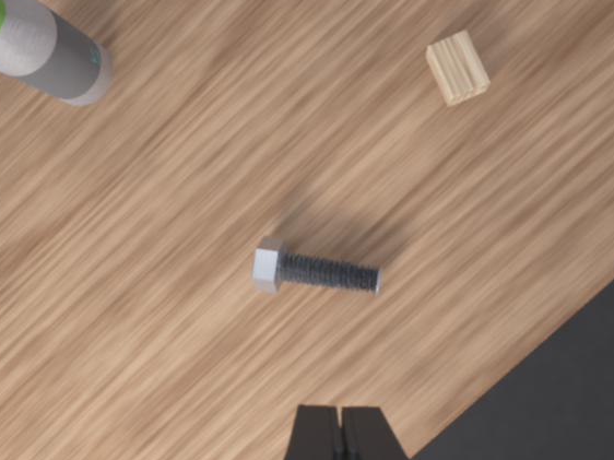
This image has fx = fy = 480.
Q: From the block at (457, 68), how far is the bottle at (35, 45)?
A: 10.0 inches
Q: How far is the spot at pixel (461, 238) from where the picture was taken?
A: 12.1 inches
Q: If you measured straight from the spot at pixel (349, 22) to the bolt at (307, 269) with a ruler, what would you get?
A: 6.8 inches
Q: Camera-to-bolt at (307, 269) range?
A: 11.8 inches
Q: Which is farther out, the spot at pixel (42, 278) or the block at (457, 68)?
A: The spot at pixel (42, 278)
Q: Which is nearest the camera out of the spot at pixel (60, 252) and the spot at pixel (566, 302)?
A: The spot at pixel (566, 302)
